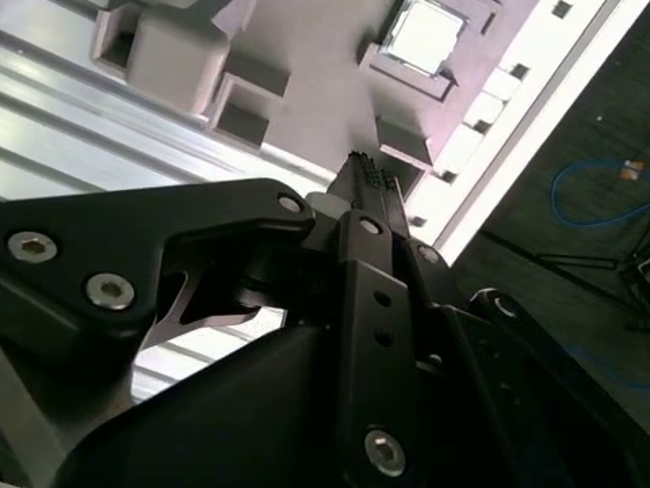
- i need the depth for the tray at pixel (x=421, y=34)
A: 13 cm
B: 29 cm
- B
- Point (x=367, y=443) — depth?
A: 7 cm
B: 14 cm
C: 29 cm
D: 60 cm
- A
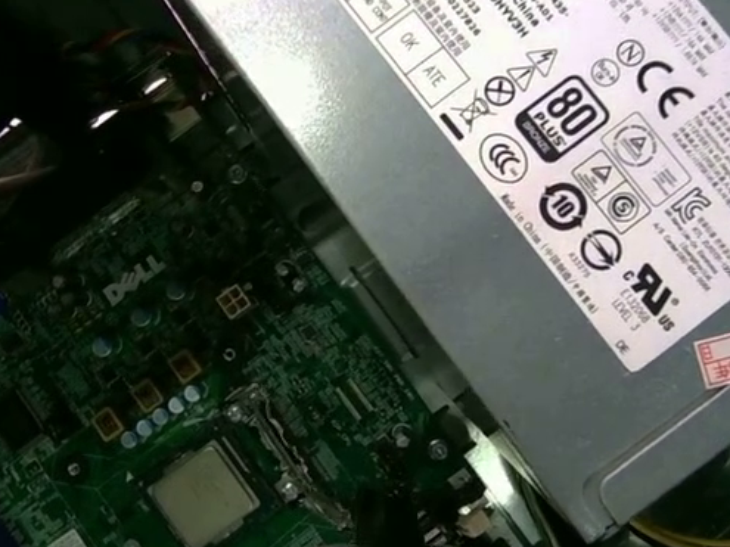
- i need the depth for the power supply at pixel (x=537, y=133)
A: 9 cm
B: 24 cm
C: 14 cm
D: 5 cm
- A
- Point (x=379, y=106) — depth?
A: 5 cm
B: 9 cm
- B
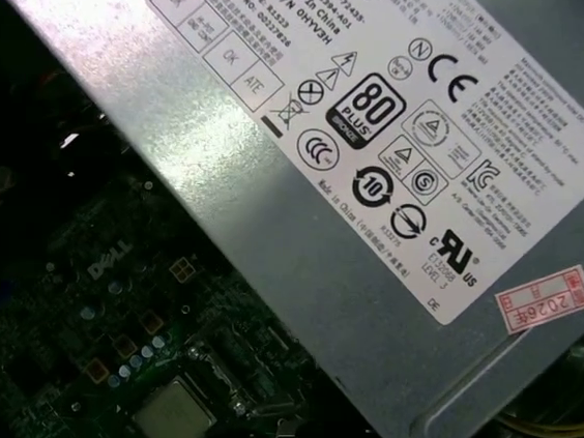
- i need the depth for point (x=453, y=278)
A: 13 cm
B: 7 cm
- B
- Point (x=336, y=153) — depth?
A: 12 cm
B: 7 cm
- B
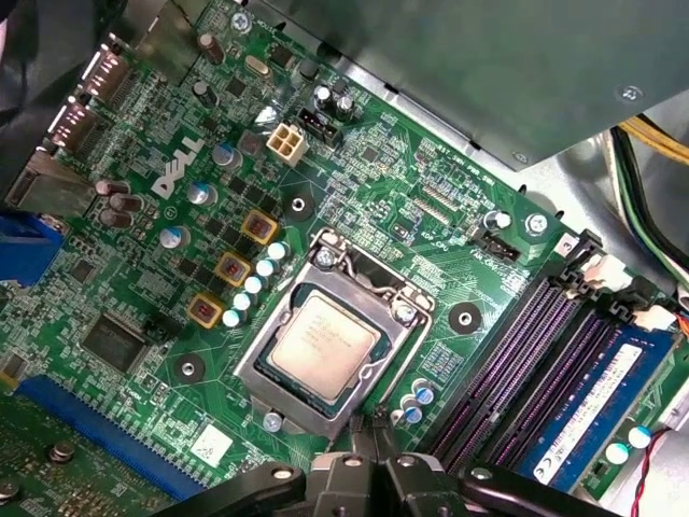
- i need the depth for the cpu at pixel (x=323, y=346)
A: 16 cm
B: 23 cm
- A
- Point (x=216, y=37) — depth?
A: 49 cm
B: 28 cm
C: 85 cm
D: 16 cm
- D
